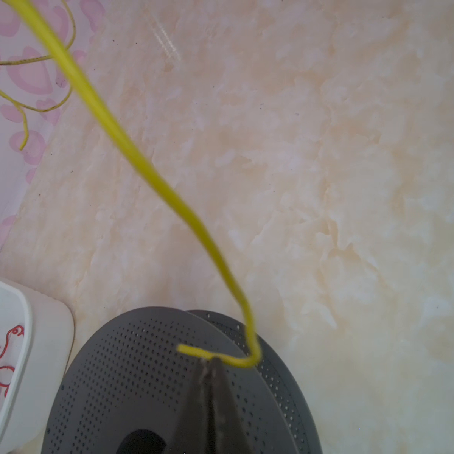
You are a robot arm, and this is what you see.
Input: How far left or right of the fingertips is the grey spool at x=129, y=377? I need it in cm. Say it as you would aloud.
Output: Five centimetres to the left.
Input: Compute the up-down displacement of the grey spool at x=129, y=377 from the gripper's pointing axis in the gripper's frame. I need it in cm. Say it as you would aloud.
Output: Eight centimetres down.
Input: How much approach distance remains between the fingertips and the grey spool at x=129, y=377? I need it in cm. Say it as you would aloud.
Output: Six centimetres.
